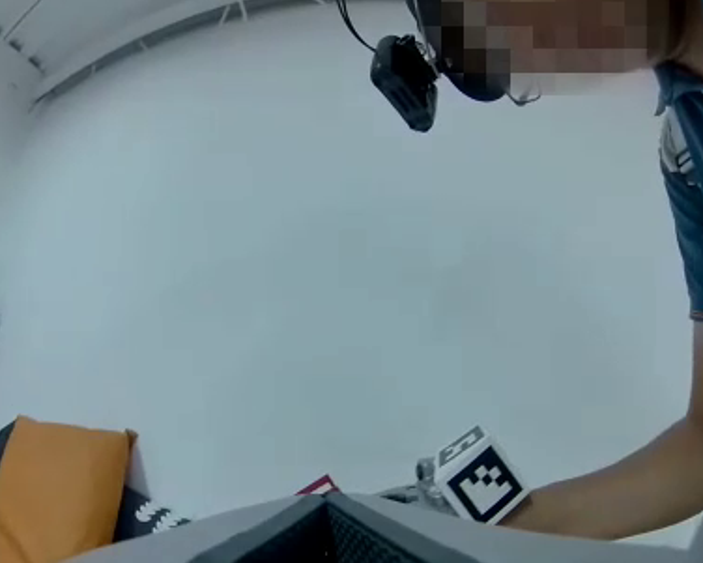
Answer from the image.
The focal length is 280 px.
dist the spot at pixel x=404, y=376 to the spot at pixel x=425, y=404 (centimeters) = 7
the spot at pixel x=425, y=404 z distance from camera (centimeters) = 52
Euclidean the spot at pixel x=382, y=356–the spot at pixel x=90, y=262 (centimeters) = 100
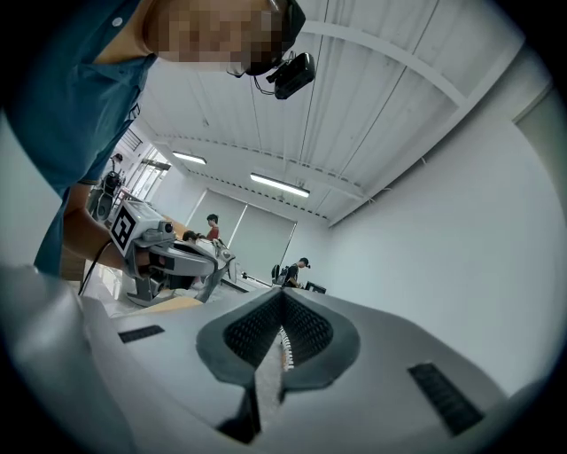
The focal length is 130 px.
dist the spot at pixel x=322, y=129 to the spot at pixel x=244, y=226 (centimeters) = 336
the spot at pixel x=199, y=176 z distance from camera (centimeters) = 422
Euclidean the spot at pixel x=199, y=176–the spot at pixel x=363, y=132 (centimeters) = 506
